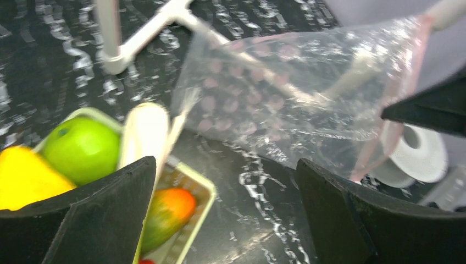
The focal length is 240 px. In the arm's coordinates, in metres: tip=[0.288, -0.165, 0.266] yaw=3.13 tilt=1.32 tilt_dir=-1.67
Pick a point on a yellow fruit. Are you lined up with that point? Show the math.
Yellow fruit: pixel (31, 182)
Spot straight below the gripper: (177, 205)
Error right in the picture ≈ -0.145 m
Error up in the picture ≈ 0.003 m
Picture right, in the arm's axes = (cos(yaw), sin(yaw)) = (cos(3.13), sin(3.13)) = (-1.000, 0.012)
Picture up, in the arm's axes = (-sin(yaw), cos(yaw)) = (-0.012, -1.000)
Move = error right · picture right + error up · picture up = -0.145 · (-1.000, 0.012) + 0.003 · (-0.012, -1.000) = (0.145, -0.005) m
Goal = tip + move = (0.288, -0.165) + (0.145, -0.005) = (0.433, -0.170) m
Distance to move = √(0.145² + (-0.005)²) = 0.145 m
Lined up (within 0.02 m)? 0.145 ≥ 0.02, so no
